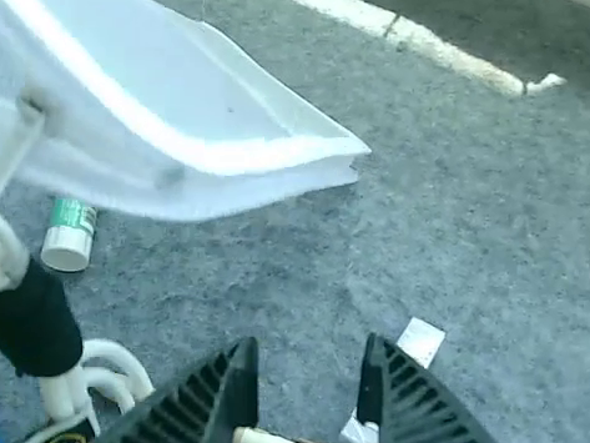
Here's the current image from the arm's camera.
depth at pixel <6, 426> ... 0.21 meters.
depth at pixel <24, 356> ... 0.14 meters.
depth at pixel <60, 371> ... 0.15 meters.
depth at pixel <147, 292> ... 0.25 meters.
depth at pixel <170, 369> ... 0.23 meters.
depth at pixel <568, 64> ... 0.38 meters.
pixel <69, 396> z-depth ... 0.16 meters.
